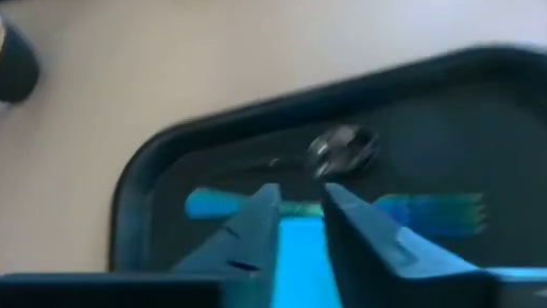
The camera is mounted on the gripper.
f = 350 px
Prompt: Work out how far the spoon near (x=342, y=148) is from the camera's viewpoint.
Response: 27.2 cm

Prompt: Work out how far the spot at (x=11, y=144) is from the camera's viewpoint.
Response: 37.7 cm

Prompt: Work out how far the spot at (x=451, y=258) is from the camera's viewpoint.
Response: 6.2 cm

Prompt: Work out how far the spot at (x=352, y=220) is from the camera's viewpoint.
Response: 7.7 cm

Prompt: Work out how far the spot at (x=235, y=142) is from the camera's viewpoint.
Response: 30.3 cm

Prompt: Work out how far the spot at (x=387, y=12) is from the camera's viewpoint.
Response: 32.8 cm

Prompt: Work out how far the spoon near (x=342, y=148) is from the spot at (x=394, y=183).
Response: 4.8 cm

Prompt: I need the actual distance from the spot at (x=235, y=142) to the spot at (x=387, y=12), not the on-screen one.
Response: 19.5 cm

